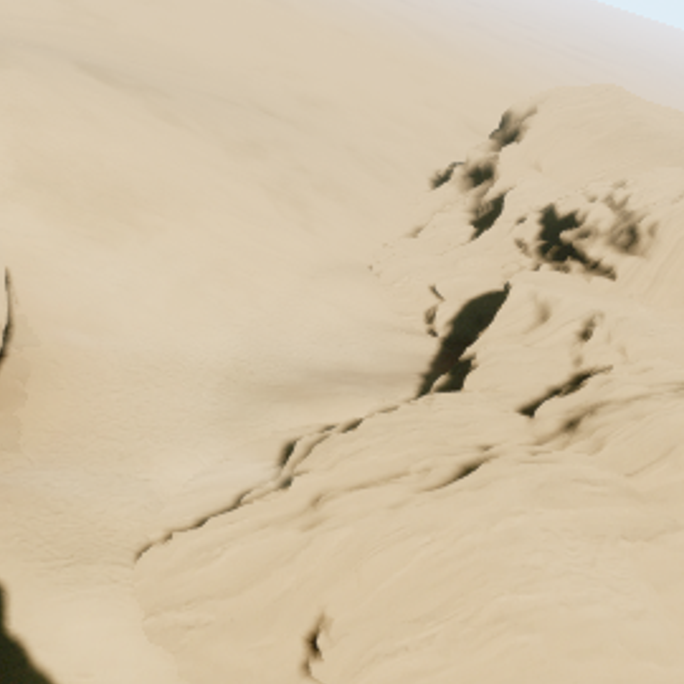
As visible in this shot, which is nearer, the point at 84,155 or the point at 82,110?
the point at 84,155

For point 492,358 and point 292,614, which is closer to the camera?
point 292,614

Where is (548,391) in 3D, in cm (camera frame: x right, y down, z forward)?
(896, 225, 3821)

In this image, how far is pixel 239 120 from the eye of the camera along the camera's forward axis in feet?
249

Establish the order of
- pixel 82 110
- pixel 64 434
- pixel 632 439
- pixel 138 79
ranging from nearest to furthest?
pixel 632 439, pixel 64 434, pixel 82 110, pixel 138 79

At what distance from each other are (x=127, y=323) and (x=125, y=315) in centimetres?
51

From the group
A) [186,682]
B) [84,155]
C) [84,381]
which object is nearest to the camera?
[186,682]

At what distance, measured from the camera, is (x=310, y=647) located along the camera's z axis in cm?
2730

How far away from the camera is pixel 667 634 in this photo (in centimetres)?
2565

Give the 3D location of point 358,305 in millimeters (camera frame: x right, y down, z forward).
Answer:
(699, -2435, 54867)

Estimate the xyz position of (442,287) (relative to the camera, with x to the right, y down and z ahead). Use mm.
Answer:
(6415, -3724, 57389)

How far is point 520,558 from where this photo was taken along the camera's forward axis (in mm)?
25840

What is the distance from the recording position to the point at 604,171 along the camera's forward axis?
6931 cm

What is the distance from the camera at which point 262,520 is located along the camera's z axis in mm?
29944

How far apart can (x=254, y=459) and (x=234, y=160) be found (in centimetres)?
3302

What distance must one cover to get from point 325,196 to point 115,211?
2506 centimetres

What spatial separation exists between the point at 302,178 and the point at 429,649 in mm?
50302

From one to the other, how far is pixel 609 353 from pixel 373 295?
2068 cm

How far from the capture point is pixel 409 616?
25.7 metres

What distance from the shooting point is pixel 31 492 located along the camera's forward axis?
31.5 metres

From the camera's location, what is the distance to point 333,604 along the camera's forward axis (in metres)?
27.0

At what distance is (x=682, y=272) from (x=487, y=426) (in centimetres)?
1947

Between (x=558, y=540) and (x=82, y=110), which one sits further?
(x=82, y=110)
